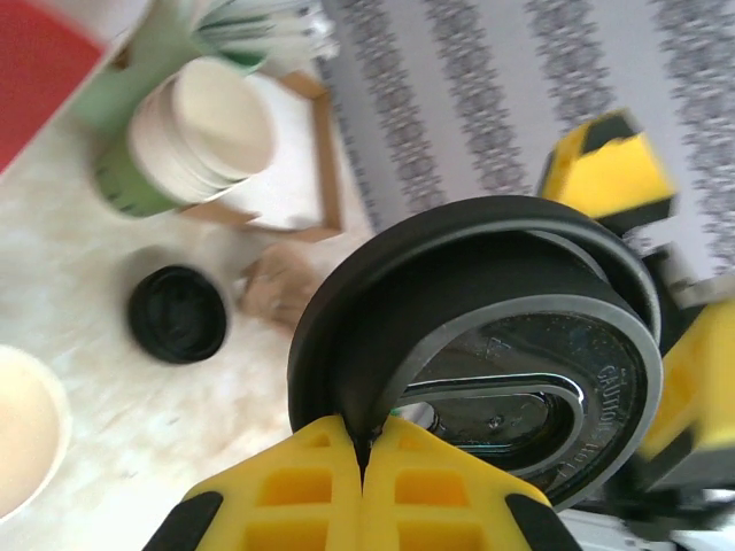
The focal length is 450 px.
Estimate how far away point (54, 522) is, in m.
0.319
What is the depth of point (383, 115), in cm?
76.8
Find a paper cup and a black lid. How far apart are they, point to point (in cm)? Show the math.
Paper cup: at (35, 406), depth ≈ 24.9 cm
Black lid: at (177, 315), depth ≈ 41.0 cm
Offset in the image plane ≈ 4.2 cm
Depth offset = 41.0 − 24.9 = 16.1 cm
Straight-line distance = √(offset in the image plane² + depth offset²) = √(4.2² + 16.1²) = 16.6 cm
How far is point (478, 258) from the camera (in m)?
0.084
